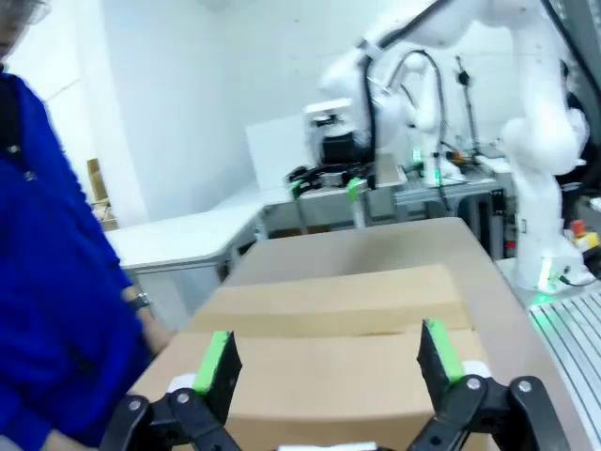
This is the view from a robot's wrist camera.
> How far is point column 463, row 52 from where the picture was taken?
285.4 centimeters
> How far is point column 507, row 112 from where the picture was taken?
294.9 centimeters
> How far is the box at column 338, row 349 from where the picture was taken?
31.8 centimeters
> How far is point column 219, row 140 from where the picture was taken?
291.7 centimeters
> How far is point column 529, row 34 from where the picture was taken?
46.1 centimeters
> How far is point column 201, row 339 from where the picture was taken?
38.6 centimeters
